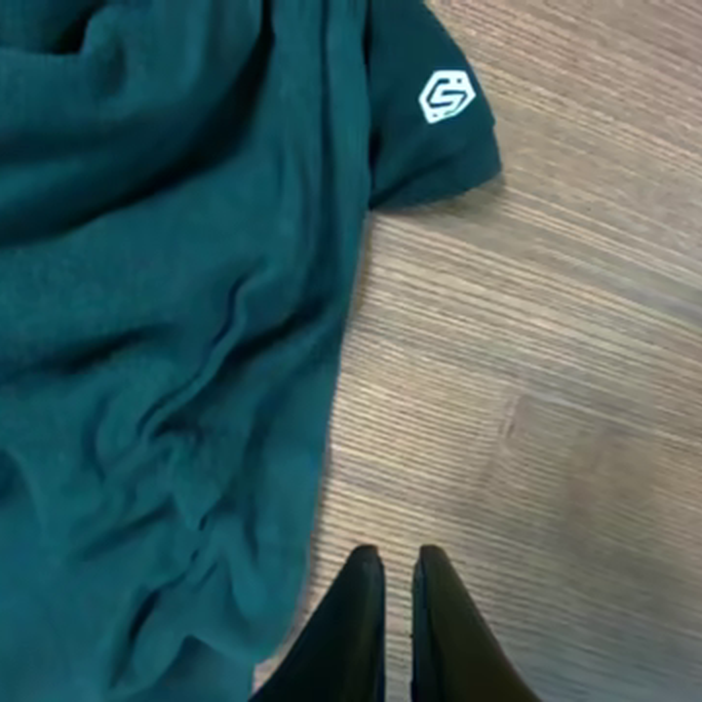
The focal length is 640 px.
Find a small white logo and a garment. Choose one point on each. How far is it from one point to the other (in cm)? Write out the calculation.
Small white logo: at (449, 94), depth ≈ 20.9 cm
Garment: at (84, 174), depth ≈ 14.5 cm
Gap in the image plane ≈ 9.9 cm
Depth gap = 20.9 − 14.5 = 6.4 cm
Total distance = √(gap in the image plane² + depth gap²) = √(9.9² + 6.4²) = 11.8 cm
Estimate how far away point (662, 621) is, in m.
0.239
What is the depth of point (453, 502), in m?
0.225
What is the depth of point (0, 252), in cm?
14.0
